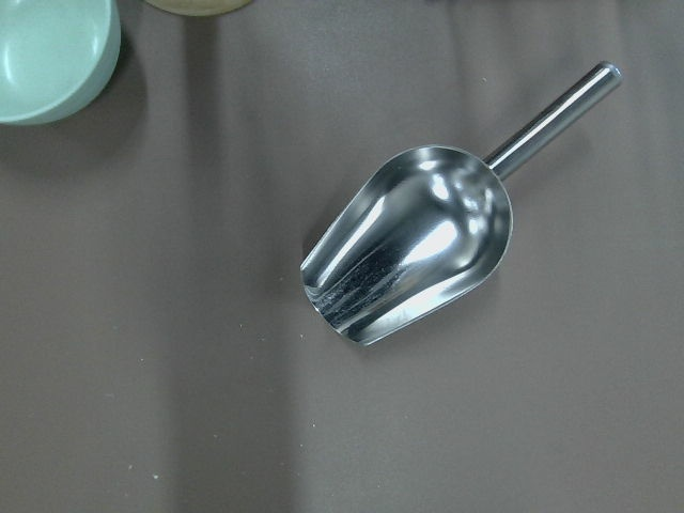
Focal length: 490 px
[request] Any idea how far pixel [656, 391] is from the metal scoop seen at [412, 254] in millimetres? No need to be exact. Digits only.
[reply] 196
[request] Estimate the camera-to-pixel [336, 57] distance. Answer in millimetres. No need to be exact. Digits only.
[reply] 356
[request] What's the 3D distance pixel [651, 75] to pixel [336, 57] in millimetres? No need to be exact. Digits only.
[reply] 224
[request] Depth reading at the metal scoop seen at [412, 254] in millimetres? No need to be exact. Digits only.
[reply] 330
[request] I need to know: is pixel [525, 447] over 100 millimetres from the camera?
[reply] Yes.
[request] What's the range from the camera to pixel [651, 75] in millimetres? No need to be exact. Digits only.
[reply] 349
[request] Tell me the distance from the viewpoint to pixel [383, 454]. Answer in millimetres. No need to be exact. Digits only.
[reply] 345
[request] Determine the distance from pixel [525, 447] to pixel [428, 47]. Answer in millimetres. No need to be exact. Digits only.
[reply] 290
